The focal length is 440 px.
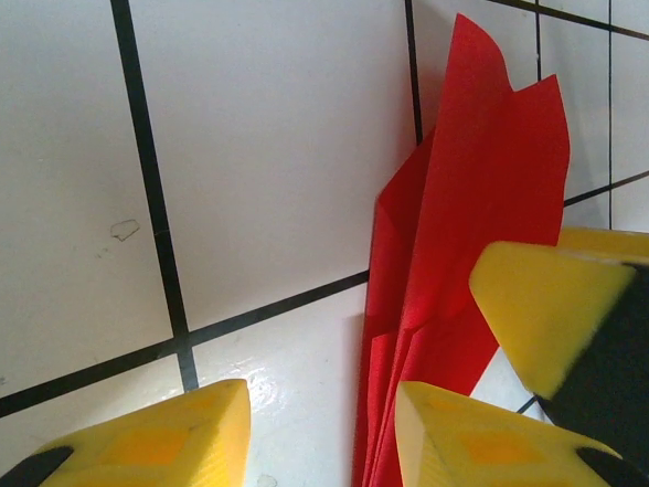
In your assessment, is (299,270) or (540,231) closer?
(299,270)

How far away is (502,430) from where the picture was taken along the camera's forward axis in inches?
2.82

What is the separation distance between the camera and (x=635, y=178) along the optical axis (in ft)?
1.071

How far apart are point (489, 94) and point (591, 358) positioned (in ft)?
0.380

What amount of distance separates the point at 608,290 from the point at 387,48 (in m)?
0.103

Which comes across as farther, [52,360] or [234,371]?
[234,371]

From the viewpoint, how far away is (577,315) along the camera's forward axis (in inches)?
3.61

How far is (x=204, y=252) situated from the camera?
110 millimetres

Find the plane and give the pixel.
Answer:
(482,208)

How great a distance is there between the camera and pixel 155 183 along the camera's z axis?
10.1 centimetres

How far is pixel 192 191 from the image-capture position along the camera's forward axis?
107mm

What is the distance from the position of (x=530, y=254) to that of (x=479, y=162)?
0.077 meters

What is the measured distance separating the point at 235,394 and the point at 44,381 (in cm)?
4.2

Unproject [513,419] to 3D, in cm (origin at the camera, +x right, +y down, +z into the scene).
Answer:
(3.2, 2.9, 7.4)

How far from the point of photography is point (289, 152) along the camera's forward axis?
0.125m

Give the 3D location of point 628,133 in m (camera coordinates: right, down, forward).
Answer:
(0.215, -0.078, 0.311)

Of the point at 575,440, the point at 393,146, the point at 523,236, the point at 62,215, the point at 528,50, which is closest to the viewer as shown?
the point at 575,440

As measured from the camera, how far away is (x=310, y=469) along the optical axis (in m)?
0.137
